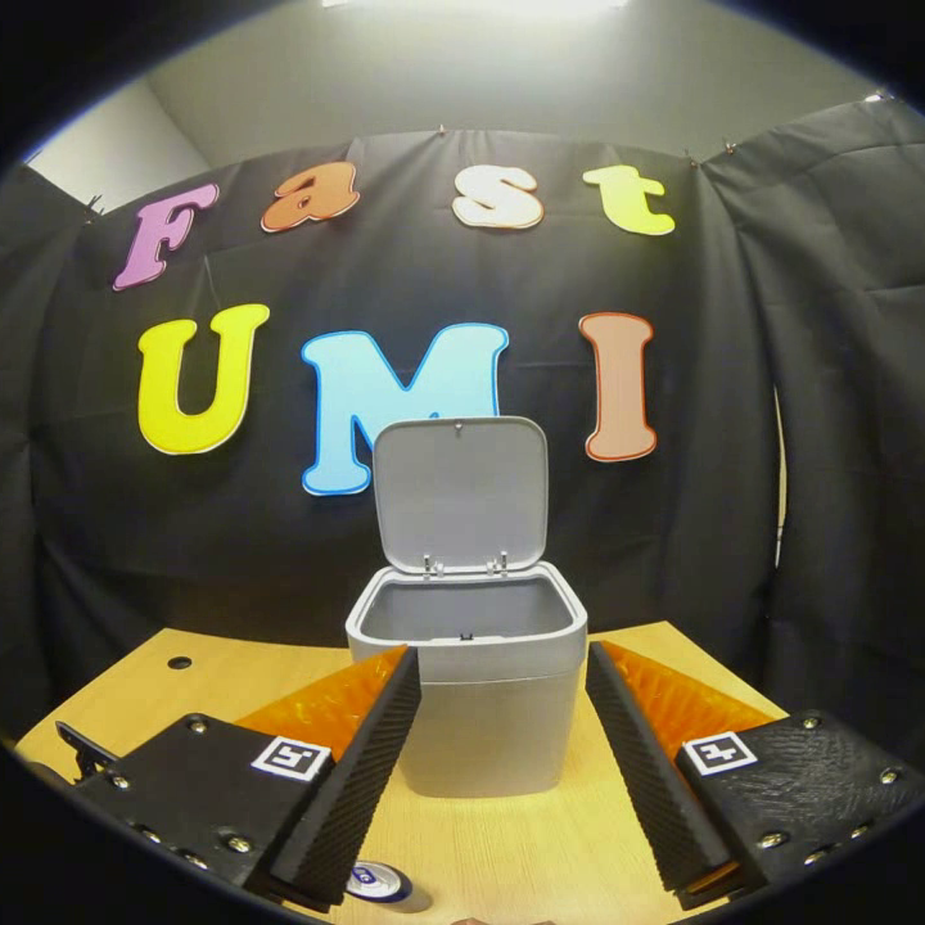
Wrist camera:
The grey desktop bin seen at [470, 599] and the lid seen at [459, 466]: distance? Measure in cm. 17.2cm
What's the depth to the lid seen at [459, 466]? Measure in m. 0.431m
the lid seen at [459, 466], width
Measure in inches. 7.3in
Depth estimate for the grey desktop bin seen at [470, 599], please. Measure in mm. 448mm
